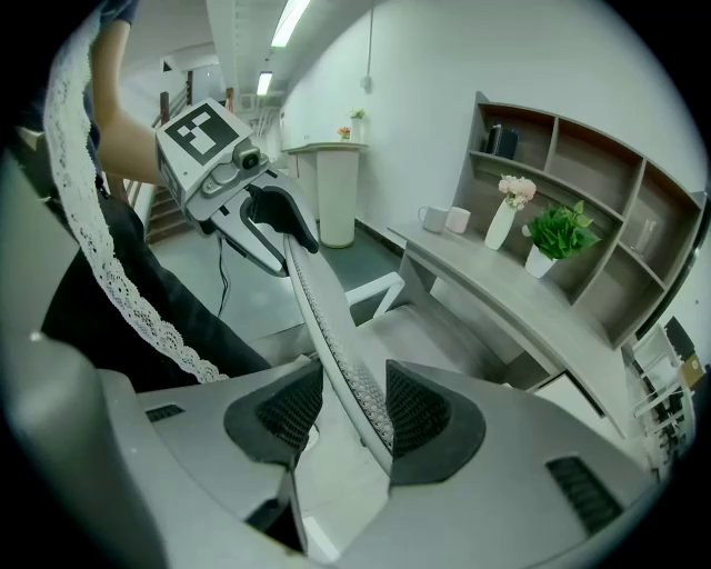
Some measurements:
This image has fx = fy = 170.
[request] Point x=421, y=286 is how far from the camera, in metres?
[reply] Around 0.882 metres
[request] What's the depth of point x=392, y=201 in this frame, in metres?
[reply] Around 1.148 metres
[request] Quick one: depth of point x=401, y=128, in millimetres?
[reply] Around 836 millimetres
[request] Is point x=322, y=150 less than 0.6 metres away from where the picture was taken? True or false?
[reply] False
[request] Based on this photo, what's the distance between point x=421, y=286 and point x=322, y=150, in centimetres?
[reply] Around 104.5 centimetres
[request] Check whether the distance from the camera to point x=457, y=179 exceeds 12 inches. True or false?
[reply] True
